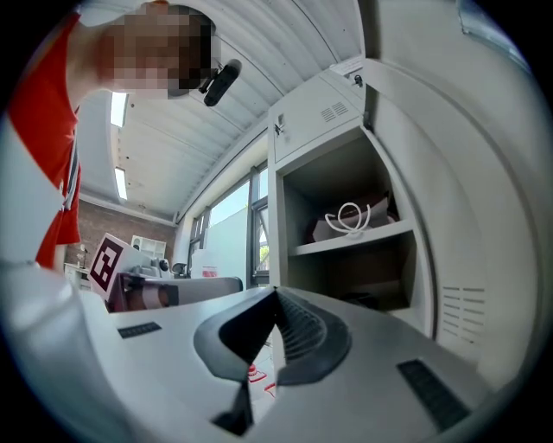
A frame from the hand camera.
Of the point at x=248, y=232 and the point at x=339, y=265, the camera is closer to the point at x=339, y=265.
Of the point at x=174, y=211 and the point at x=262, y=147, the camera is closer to the point at x=262, y=147.
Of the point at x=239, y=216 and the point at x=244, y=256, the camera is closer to the point at x=244, y=256.
